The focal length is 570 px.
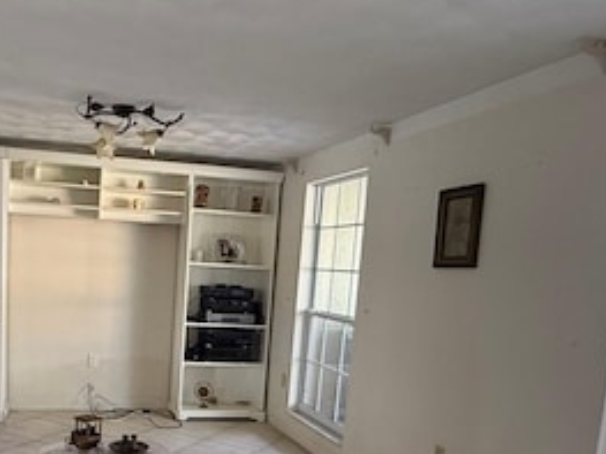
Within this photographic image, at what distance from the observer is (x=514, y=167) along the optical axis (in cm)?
297

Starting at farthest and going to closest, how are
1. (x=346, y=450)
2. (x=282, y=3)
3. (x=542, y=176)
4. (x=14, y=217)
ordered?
1. (x=14, y=217)
2. (x=346, y=450)
3. (x=542, y=176)
4. (x=282, y=3)

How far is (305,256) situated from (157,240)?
1348 millimetres

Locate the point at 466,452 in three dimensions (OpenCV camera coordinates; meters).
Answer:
(0.77, 1.13, 2.90)

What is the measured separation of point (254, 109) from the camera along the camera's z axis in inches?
140

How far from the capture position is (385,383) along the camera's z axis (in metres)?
3.58

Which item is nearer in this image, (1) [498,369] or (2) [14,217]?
(1) [498,369]

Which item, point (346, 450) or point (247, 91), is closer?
point (247, 91)

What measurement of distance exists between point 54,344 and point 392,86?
340 cm

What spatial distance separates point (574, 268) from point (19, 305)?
4.02 m

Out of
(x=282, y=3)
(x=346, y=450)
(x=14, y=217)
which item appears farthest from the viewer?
(x=14, y=217)

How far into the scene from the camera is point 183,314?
477 centimetres

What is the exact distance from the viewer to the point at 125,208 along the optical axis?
15.8 feet

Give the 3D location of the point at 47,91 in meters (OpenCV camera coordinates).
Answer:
(-1.40, -0.72, 3.10)

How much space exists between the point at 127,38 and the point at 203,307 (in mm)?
2835

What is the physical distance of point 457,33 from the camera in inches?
100

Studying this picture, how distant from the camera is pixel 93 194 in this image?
479 centimetres

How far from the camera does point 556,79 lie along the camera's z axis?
285cm

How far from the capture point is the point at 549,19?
8.00 feet

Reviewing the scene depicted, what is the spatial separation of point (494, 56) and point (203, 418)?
11.4 ft

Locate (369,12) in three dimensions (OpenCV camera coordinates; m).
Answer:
(0.18, -0.70, 2.31)

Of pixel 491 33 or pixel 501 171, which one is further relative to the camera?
pixel 501 171

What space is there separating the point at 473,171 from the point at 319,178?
1.66 m
